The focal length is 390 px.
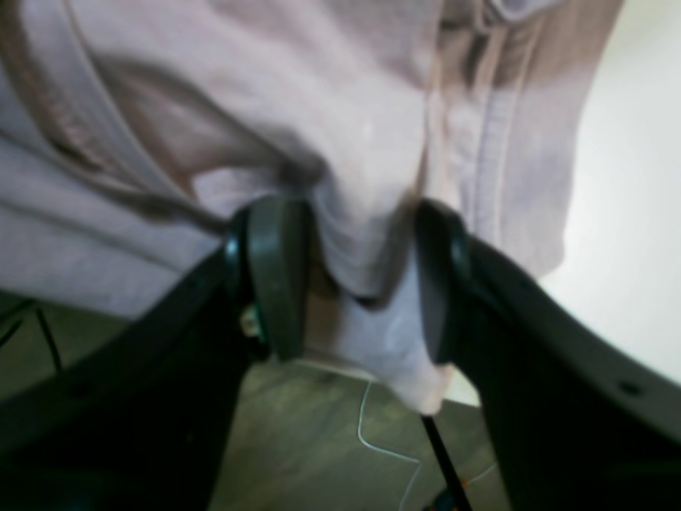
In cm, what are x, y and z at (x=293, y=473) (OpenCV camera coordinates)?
(-12.5, 58.9, 105.4)

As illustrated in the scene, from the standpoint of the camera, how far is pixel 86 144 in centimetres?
10.0

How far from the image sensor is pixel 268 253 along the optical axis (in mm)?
81

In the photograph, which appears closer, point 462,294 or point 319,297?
point 462,294

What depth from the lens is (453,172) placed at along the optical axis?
10.8 centimetres

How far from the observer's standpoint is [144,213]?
0.109 metres

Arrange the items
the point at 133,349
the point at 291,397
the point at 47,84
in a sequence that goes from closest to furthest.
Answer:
the point at 133,349 < the point at 47,84 < the point at 291,397

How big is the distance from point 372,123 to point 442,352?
59 millimetres

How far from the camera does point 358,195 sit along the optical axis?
3.90 inches

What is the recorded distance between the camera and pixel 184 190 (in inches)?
4.08

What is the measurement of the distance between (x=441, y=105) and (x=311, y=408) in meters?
0.996

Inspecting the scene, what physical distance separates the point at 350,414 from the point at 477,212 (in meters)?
0.995

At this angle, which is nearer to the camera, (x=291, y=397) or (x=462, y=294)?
(x=462, y=294)

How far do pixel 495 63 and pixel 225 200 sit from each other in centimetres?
8.0

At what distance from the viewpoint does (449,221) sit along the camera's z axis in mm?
85

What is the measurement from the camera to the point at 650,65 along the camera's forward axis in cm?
10.6

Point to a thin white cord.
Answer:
(362,439)

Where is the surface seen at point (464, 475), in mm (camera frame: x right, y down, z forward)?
(357, 634, 1097)
